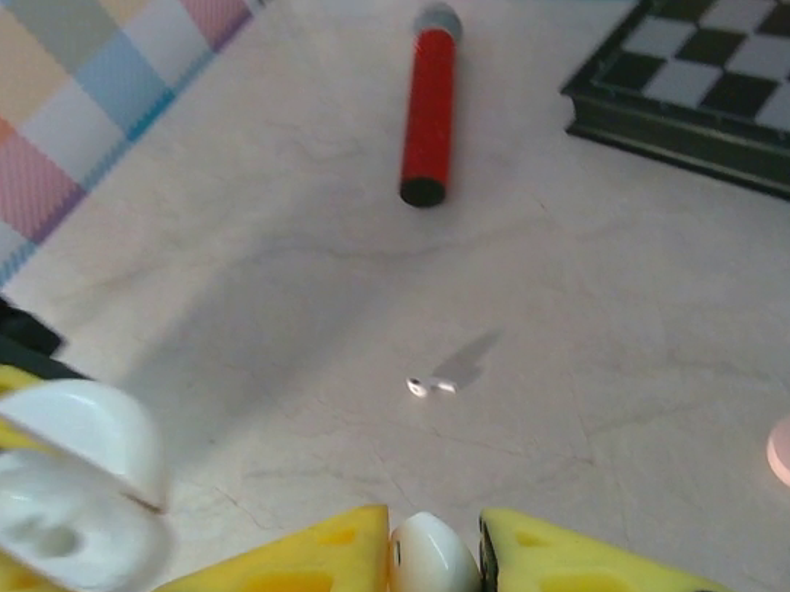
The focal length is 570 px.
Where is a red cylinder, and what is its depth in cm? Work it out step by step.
Location: (428, 131)
Endpoints: (408, 114), (452, 118)
Apparent size = √((452 − 408)² + (118 − 114)²) = 44 px
Actual size ≈ 3.7 cm
Depth = focal length × actual size ÷ apparent size = 570 × 3.7 ÷ 44 = 47.9 cm
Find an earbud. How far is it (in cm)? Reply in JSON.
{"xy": [435, 582], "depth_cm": 8.1}
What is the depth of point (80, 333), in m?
0.532
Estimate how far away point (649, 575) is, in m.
0.067
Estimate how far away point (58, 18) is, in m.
0.628
